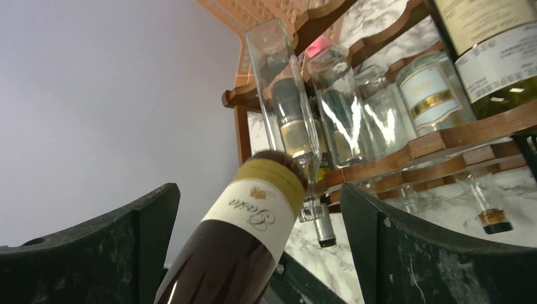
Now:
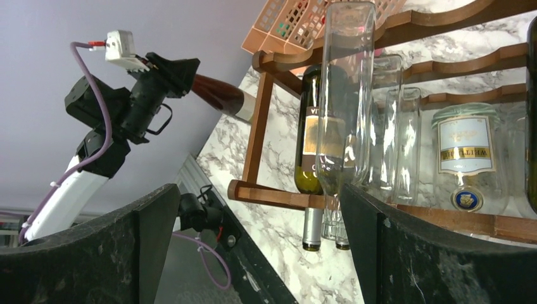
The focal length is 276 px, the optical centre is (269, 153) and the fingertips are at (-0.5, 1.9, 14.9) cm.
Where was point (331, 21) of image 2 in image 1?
[256, 44]
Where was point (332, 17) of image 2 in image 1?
[255, 41]
